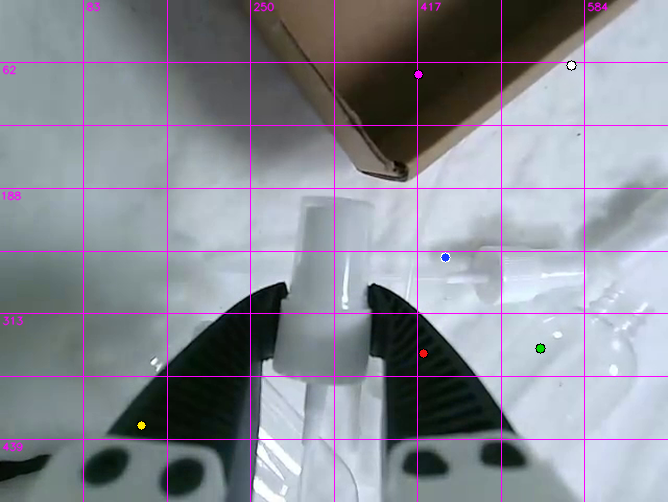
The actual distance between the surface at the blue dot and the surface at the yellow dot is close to 5.7 in.
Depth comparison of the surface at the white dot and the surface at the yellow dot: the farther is the surface at the white dot.
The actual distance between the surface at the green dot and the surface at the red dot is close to 5.0 in.
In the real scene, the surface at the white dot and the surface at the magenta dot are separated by 2.7 in, point to point.
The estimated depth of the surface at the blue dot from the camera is 7.9 in.
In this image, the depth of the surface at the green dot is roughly 8.3 in.
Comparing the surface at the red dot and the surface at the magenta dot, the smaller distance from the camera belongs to the surface at the red dot.
